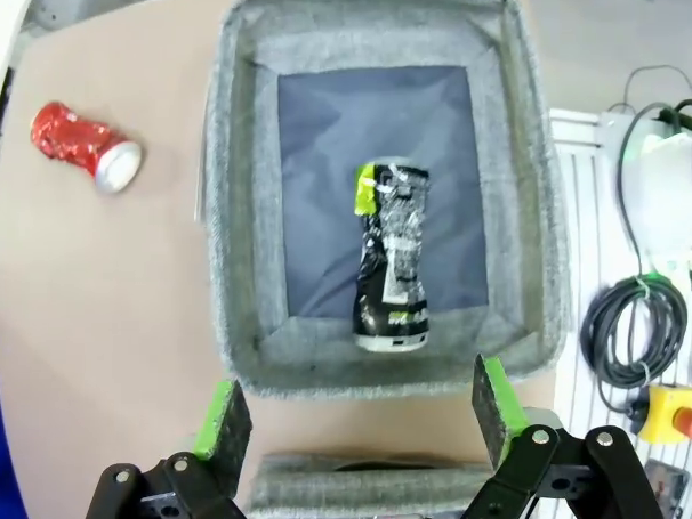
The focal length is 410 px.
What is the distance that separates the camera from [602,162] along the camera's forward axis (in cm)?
45.5

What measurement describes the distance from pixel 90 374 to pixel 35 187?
20.8 centimetres

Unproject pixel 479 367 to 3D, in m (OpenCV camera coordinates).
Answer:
(0.044, 0.036, 0.129)

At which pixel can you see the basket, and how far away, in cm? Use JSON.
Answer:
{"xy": [232, 218], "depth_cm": 28.7}

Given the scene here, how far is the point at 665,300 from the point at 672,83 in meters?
1.247

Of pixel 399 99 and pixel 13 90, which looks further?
pixel 13 90

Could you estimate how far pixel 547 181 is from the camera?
24.6cm

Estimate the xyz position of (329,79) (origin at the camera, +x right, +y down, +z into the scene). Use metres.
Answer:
(-0.014, -0.151, 0.325)

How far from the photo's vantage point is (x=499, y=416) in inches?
4.06

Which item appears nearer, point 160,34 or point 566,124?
point 160,34

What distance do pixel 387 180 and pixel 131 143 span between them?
0.222 m

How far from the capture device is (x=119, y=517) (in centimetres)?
7.1

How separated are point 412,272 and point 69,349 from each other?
1.099 feet

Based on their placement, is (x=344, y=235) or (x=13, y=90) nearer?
(x=344, y=235)

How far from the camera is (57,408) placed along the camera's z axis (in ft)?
1.109

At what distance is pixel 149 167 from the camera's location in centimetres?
34.2

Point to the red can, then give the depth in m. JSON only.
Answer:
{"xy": [85, 147], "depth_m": 0.308}

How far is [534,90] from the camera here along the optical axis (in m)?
0.249

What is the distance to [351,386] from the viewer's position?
25.5 cm
